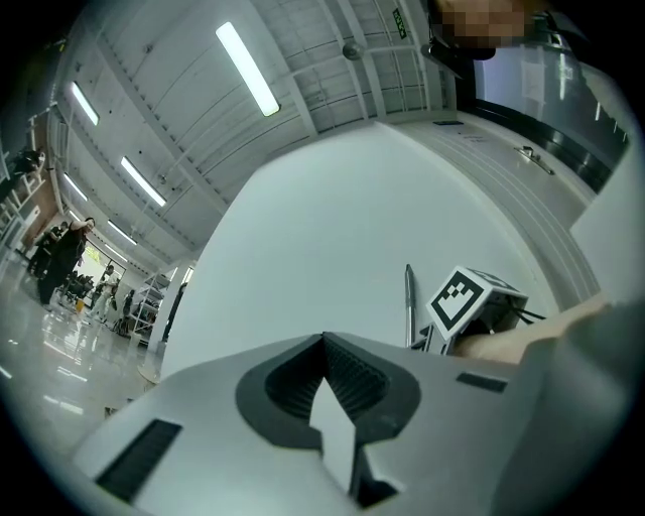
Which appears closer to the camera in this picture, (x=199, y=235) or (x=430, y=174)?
(x=430, y=174)

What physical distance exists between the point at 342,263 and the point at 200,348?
65.0cm

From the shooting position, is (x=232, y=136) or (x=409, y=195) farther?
(x=232, y=136)

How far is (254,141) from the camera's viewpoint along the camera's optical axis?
1.869 meters

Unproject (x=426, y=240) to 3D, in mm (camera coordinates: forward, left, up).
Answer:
(380, -294, 46)

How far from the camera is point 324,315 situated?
37.9 centimetres

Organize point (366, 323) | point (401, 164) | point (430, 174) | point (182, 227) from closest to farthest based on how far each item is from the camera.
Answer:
point (366, 323)
point (430, 174)
point (401, 164)
point (182, 227)

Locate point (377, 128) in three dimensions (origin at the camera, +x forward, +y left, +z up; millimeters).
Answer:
(1150, -521, 1228)

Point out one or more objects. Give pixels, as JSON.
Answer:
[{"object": "handle", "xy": [409, 301]}]

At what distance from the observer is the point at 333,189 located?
0.697 meters

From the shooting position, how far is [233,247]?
2.425ft

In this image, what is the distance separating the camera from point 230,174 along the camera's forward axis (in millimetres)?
2276

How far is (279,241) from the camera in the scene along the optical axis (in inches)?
24.32

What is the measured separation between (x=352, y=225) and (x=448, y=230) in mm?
308

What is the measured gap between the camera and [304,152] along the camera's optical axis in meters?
1.322

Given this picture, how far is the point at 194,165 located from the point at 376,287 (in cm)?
344.0

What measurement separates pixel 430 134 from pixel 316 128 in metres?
1.563

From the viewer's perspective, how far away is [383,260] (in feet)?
1.320
